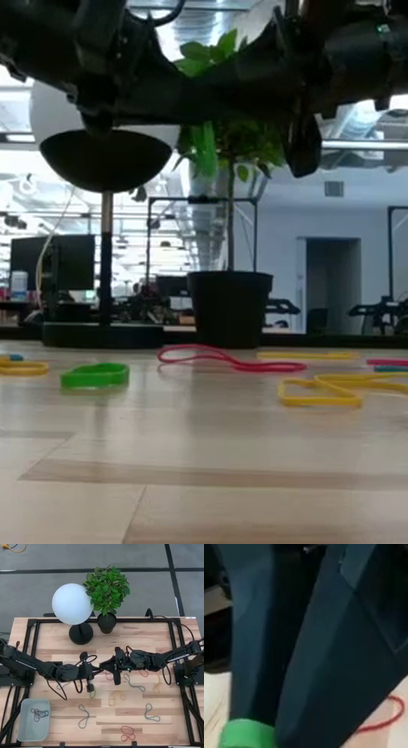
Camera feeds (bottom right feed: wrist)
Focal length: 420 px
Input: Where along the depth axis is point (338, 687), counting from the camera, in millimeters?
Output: 85 mm.
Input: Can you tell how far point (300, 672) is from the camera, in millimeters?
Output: 83 mm.
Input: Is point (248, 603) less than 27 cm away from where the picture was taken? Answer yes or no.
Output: Yes.
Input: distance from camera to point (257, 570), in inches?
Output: 4.5 in.
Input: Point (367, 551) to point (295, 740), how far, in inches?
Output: 1.7 in.
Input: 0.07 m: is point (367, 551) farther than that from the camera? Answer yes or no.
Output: Yes.
